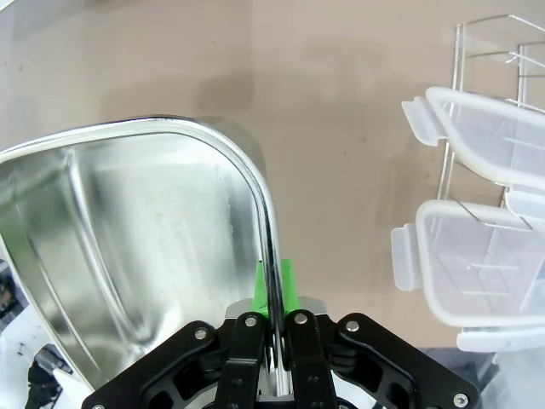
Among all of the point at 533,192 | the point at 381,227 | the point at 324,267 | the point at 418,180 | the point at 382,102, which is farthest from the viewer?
the point at 324,267

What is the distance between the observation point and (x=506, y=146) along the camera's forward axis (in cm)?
28.5

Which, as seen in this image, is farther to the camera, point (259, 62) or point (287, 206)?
point (287, 206)

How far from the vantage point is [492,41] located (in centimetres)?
24.5

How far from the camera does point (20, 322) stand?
0.582 metres

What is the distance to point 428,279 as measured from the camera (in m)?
0.233

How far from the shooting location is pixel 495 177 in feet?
0.523

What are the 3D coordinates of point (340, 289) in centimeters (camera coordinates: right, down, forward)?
(8.9, 10.4, 39.5)

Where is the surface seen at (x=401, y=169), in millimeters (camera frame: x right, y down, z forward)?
(143, -46, 323)

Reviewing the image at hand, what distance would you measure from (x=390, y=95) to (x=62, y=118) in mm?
435

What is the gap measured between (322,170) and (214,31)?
0.646 ft

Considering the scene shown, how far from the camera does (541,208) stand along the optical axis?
153 mm

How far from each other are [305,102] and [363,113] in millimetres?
63

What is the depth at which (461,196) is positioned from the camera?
320mm

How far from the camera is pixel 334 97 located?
30.7cm

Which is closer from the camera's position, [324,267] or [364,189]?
[364,189]

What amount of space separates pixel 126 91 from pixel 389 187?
0.337 meters

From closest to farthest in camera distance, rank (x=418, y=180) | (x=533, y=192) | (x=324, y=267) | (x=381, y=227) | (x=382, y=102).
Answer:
(x=533, y=192) → (x=382, y=102) → (x=418, y=180) → (x=381, y=227) → (x=324, y=267)

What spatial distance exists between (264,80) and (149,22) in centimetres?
16.1

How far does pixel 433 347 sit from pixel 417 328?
58 millimetres

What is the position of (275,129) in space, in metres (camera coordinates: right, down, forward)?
(0.003, -0.089, 0.331)

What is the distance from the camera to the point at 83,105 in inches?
13.91

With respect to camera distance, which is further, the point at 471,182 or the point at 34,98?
the point at 34,98
